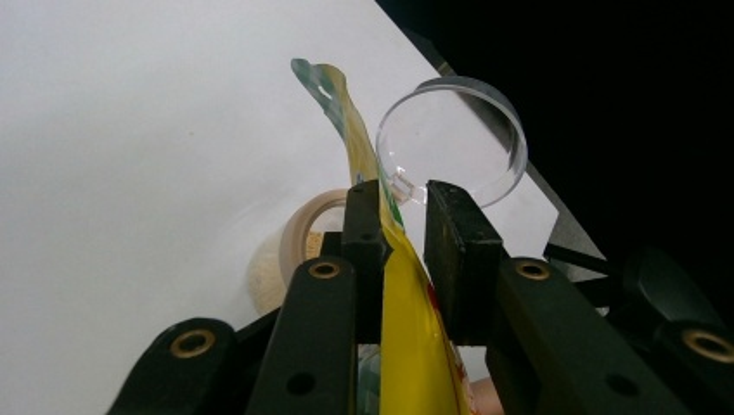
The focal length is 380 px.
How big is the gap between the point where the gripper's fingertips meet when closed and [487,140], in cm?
10.8

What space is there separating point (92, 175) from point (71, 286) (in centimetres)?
7.1

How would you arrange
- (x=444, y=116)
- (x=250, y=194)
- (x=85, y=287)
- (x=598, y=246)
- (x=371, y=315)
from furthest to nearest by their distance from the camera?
(x=598, y=246), (x=250, y=194), (x=85, y=287), (x=444, y=116), (x=371, y=315)

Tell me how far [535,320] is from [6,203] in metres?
0.28

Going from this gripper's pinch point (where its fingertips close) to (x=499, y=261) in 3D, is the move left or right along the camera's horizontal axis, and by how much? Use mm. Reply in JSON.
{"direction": "right", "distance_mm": 18}

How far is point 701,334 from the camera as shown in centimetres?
6.5

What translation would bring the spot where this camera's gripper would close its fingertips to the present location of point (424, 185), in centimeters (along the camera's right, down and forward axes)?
(2.5, -1.5, 11.7)

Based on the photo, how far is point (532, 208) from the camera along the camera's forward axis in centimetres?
46.4

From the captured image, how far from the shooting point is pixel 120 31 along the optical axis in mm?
280

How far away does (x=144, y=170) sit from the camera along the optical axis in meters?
0.26

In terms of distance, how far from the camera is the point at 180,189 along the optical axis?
268 mm

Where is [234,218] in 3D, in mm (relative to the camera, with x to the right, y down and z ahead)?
(-99, 8, 280)

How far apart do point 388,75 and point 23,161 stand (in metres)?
0.32

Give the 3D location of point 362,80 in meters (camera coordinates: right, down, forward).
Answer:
(-0.005, -0.133, 0.391)

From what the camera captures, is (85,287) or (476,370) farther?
(476,370)

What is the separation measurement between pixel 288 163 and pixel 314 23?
0.17 meters

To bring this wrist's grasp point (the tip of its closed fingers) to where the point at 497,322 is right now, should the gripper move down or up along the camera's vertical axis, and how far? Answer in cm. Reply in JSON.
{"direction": "down", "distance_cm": 2.2}

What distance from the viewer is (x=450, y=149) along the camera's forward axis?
0.21 m

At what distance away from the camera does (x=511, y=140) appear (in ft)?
0.63

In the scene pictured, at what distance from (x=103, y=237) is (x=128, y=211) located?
0.02 m

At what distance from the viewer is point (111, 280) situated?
0.23 meters

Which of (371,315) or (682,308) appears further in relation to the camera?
(682,308)

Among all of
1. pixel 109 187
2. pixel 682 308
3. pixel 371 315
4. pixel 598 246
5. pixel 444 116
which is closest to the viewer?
pixel 371 315

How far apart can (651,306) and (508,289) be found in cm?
37.6

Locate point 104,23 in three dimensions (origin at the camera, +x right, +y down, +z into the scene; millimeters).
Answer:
(-195, -137, 277)

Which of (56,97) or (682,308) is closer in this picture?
(56,97)

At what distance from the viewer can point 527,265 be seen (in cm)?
7.7
